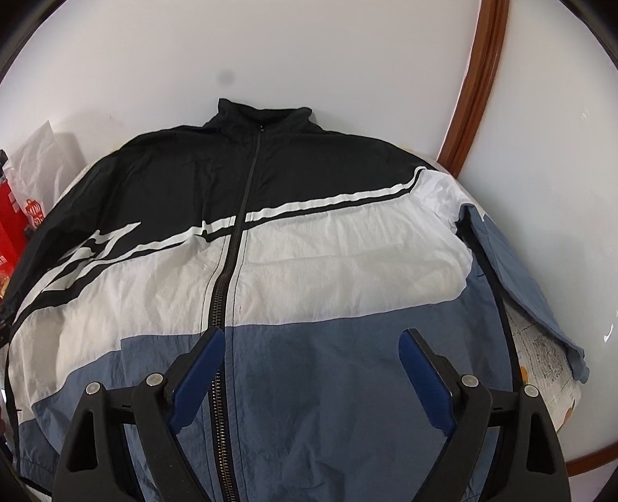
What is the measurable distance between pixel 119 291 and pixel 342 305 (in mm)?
195

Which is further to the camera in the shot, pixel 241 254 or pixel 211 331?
pixel 241 254

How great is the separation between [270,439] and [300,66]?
0.577 metres

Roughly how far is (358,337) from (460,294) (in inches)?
5.56

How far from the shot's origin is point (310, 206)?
0.315m

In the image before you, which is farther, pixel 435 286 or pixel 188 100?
pixel 188 100

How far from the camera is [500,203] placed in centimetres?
43.9

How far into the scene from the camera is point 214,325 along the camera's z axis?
155 millimetres

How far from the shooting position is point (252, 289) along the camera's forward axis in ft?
0.607

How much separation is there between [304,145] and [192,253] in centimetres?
31.0

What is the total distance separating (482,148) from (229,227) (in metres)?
0.618

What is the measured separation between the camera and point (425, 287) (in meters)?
0.209

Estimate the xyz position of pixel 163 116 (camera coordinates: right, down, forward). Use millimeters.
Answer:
(-323, -304, 408)

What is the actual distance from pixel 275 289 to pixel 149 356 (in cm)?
11.1

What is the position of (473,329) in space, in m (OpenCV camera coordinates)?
(0.164, 0.076, 0.192)

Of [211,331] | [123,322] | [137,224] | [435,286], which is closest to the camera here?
[211,331]

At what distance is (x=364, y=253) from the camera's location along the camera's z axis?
250 millimetres

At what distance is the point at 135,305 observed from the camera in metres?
0.149

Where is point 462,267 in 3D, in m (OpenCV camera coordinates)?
(0.185, 0.018, 0.251)

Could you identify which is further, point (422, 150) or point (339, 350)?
point (422, 150)

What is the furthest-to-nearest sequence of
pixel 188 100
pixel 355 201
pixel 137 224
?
1. pixel 188 100
2. pixel 355 201
3. pixel 137 224

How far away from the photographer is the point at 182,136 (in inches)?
15.21

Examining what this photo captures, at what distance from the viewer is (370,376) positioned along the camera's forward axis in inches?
5.71
